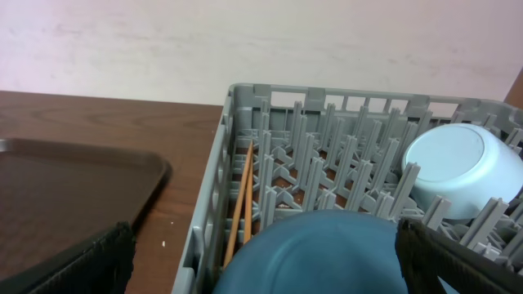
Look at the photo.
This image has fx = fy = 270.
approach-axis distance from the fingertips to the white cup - 0.167 metres
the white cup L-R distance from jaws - 0.220 metres to the right
